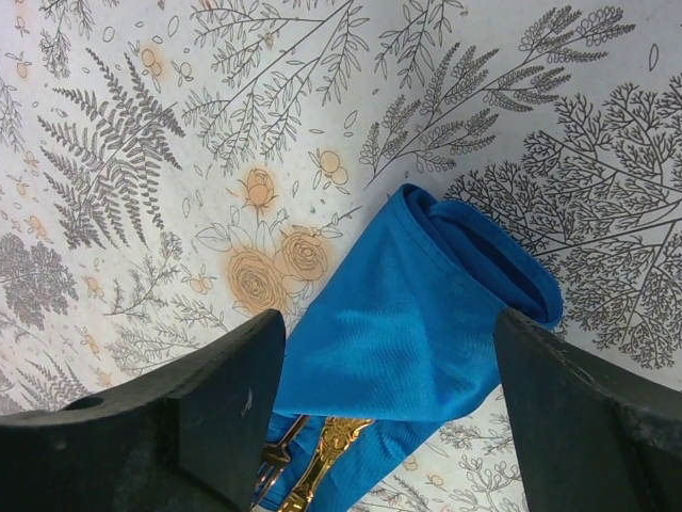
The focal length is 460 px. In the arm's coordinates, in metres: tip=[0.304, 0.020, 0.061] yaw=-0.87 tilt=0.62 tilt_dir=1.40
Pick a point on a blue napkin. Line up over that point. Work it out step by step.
Blue napkin: at (391, 360)
Where the gripper would land: (420, 283)
Gap right in the picture ≈ -0.014 m
Gap up in the picture ≈ -0.041 m
Picture right, in the arm's axes = (cos(yaw), sin(yaw)) = (cos(-0.87), sin(-0.87)) = (0.645, -0.764)
Picture up, in the arm's axes = (-sin(yaw), cos(yaw)) = (0.764, 0.645)
Move = gap right × picture right + gap up × picture up = -0.014 × (0.645, -0.764) + (-0.041) × (0.764, 0.645) = (-0.040, -0.016) m
Target = tip + move = (0.304, 0.020) + (-0.040, -0.016) = (0.264, 0.004) m
Distance to move = √((-0.040)² + (-0.016)²) = 0.043 m
Lined up before moving (within 0.02 m)? 0.043 ≥ 0.02, so no
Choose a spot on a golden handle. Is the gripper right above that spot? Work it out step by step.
Golden handle: at (341, 431)
Where the gripper would land: (420, 283)
Gap right in the picture ≈ -0.052 m
Gap up in the picture ≈ -0.110 m
Picture right, in the arm's axes = (cos(yaw), sin(yaw)) = (cos(-0.87), sin(-0.87)) = (0.645, -0.764)
Picture up, in the arm's axes = (-sin(yaw), cos(yaw)) = (0.764, 0.645)
Move = gap right × picture right + gap up × picture up = -0.052 × (0.645, -0.764) + (-0.110) × (0.764, 0.645) = (-0.118, -0.031) m
Target = tip + move = (0.304, 0.020) + (-0.118, -0.031) = (0.186, -0.011) m
Distance to move = √((-0.118)² + (-0.031)²) = 0.122 m
Lined up (within 0.02 m)? 0.122 ≥ 0.02, so no
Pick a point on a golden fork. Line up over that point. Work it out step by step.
Golden fork: at (275, 456)
Where the gripper would land: (420, 283)
Gap right in the picture ≈ -0.098 m
Gap up in the picture ≈ -0.145 m
Picture right, in the arm's axes = (cos(yaw), sin(yaw)) = (cos(-0.87), sin(-0.87)) = (0.645, -0.764)
Picture up, in the arm's axes = (-sin(yaw), cos(yaw)) = (0.764, 0.645)
Move = gap right × picture right + gap up × picture up = -0.098 × (0.645, -0.764) + (-0.145) × (0.764, 0.645) = (-0.174, -0.019) m
Target = tip + move = (0.304, 0.020) + (-0.174, -0.019) = (0.130, 0.001) m
Distance to move = √((-0.174)² + (-0.019)²) = 0.175 m
Lined up before moving (within 0.02 m)? 0.175 ≥ 0.02, so no
